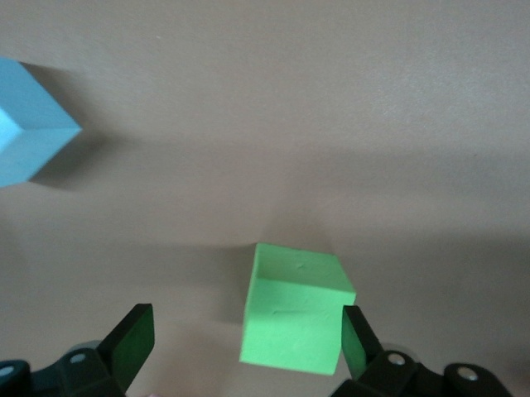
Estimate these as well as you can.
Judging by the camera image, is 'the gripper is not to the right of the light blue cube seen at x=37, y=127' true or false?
false
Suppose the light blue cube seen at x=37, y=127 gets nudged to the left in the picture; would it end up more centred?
no
